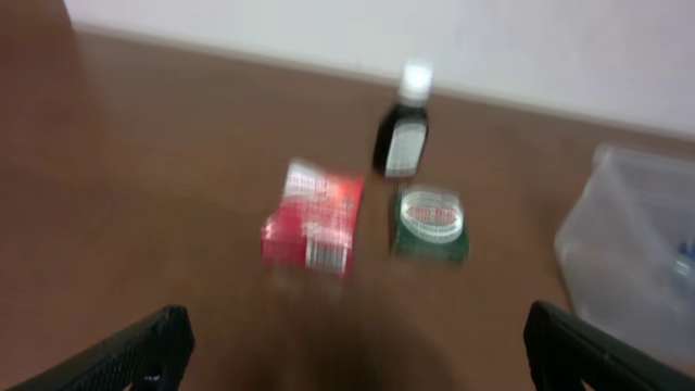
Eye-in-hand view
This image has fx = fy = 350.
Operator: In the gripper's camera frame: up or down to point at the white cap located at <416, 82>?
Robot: up
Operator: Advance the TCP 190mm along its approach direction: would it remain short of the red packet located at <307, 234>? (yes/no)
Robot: no
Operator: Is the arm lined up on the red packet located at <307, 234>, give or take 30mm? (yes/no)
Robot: no
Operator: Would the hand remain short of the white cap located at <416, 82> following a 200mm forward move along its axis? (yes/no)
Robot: yes
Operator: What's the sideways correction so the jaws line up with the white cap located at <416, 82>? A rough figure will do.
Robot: 59mm right
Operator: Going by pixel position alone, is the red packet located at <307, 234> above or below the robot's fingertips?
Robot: above
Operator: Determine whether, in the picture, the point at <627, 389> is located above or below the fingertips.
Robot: below
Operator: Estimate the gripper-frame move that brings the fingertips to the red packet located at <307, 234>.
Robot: 31mm left / 67mm down / 150mm forward
